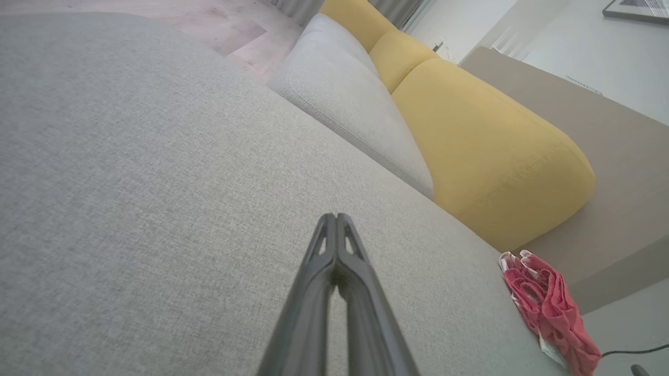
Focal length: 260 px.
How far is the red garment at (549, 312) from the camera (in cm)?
38.2
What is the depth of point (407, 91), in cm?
141.8
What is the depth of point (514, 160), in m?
0.68
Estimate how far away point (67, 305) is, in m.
0.11
